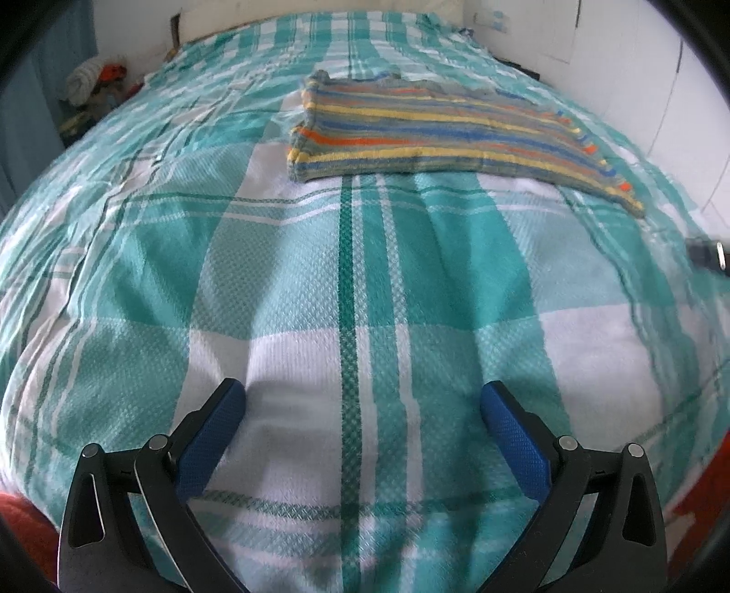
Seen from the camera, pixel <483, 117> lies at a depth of 224 millimetres.
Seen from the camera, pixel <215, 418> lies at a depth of 78 millimetres.
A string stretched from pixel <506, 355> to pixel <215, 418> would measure 114 millimetres.
